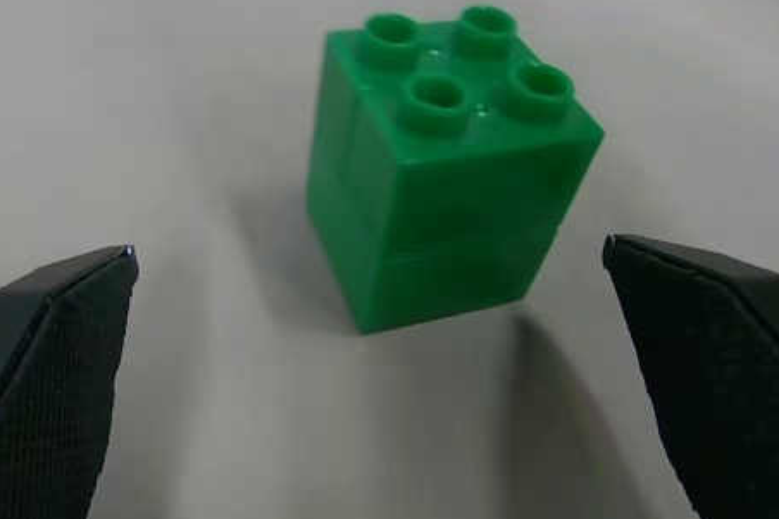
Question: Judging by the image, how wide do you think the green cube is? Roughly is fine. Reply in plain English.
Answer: The width across the green cube works out to 50 millimeters.

